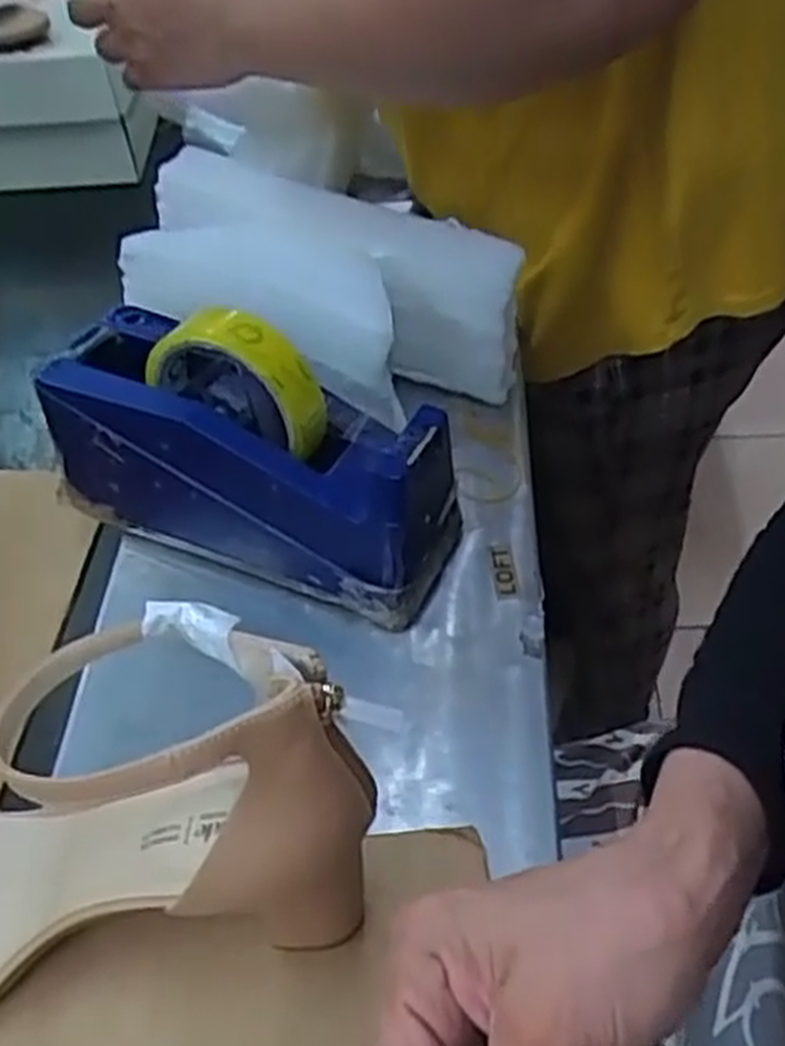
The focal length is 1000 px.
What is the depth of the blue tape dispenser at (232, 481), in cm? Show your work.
Endpoints: (35, 376), (460, 535)
Real span: about 23.1 cm
Apparent span = sqrt((460 - 35)^2 + (535 - 376)^2) = 454 px
Distance from the camera = focal length * real span / apparent span = 1000 * 23.1 / 454 = 50.9 cm
